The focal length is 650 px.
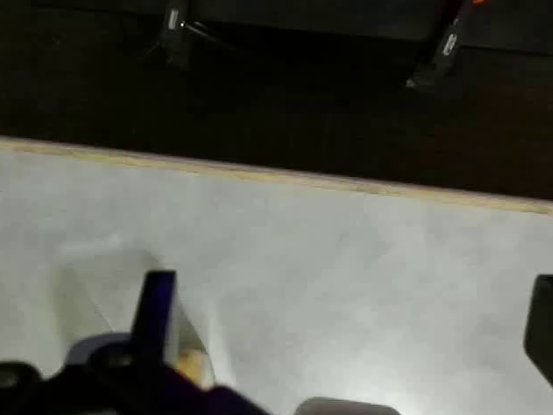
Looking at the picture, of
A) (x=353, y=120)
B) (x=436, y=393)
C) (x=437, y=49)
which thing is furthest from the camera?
(x=353, y=120)

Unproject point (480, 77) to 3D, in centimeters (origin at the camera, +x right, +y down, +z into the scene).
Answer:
(41.0, -26.3, 135.0)

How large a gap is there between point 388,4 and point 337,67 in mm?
779

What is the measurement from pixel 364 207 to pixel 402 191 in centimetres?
3.6

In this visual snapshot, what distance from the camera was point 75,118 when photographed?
1370mm

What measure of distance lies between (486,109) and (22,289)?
1.041 meters

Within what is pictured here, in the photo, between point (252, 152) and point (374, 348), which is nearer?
point (374, 348)

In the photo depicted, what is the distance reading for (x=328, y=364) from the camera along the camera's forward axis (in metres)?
0.608

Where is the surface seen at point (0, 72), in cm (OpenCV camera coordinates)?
(-59.1, -29.0, 136.6)

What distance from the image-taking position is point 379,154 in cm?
136.4

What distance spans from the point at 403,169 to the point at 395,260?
793 mm

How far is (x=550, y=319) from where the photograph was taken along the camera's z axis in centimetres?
15.4

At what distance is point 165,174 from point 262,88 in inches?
31.45

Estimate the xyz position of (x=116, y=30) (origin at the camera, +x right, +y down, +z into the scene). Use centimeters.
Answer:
(-33.7, -37.2, 135.6)

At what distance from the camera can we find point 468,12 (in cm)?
56.6

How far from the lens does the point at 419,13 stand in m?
0.582

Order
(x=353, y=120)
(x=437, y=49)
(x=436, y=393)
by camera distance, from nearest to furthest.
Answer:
(x=437, y=49) < (x=436, y=393) < (x=353, y=120)

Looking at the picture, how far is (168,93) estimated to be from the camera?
1.363 metres

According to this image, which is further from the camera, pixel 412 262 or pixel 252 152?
pixel 252 152

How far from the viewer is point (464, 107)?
4.445 feet

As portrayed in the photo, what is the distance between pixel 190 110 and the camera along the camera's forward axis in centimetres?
136.4

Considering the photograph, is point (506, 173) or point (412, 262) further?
point (506, 173)

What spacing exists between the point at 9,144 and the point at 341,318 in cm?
34.9
